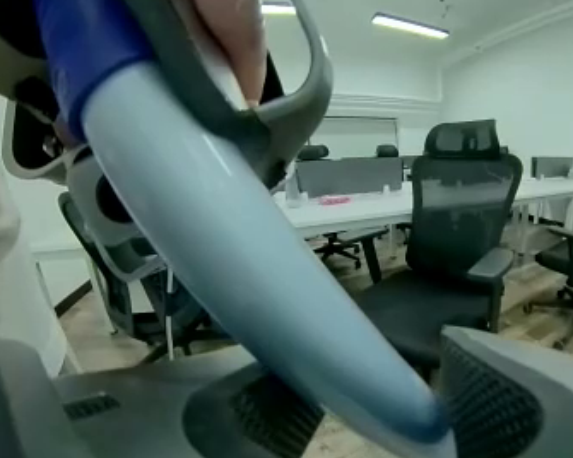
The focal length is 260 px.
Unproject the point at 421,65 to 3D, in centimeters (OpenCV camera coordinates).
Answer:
(246.1, -327.2, 403.1)

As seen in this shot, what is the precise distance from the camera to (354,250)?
296.6cm

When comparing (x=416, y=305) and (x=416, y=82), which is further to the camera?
(x=416, y=82)

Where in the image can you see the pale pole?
[259,279]

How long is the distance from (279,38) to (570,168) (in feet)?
15.768

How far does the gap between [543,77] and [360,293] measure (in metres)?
3.872

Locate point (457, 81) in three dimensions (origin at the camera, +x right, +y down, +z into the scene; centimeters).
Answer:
(303.4, -283.1, 365.5)

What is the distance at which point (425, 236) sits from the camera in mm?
1167

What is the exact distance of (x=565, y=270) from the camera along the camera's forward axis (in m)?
0.883

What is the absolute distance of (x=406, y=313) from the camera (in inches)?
37.70

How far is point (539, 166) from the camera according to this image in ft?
5.983

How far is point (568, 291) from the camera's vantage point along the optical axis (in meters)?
1.132

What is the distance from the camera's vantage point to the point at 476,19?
8.869ft

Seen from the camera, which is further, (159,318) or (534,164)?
(534,164)

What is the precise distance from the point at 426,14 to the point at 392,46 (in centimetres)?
94.8

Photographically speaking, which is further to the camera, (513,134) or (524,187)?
(513,134)

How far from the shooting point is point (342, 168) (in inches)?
71.80

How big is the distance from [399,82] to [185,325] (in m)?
4.951
